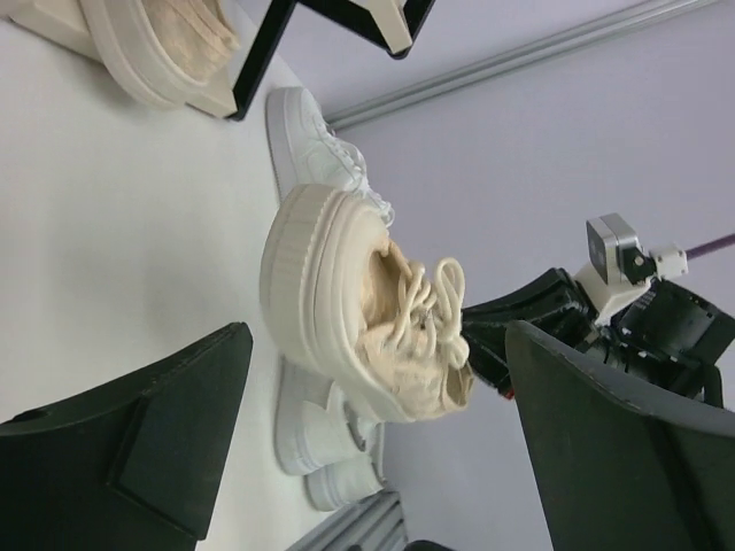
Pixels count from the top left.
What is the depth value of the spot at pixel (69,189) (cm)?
The camera is 30.4 centimetres from the spot at pixel (69,189).
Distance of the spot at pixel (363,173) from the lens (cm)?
63.9 centimetres.
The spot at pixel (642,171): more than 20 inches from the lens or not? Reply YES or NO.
YES
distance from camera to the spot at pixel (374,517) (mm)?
Around 671 millimetres.
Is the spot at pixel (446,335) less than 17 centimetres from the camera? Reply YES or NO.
NO
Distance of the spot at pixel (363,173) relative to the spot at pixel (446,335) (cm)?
Around 40.1 centimetres, point to point.
